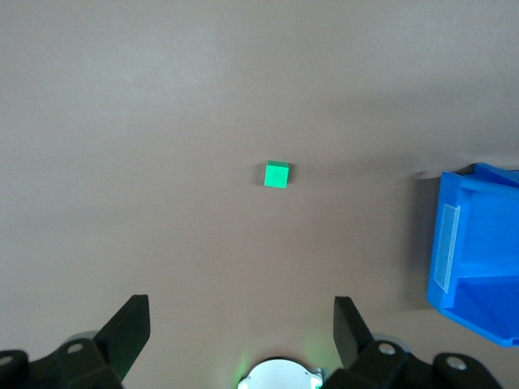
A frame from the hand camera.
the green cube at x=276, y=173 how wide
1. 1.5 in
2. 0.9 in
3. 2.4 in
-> 1.
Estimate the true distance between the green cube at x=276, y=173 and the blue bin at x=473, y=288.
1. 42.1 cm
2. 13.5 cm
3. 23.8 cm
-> 1.
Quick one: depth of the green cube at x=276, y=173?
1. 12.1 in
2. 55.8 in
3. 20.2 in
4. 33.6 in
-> 3.
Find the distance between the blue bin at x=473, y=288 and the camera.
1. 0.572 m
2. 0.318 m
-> 1.
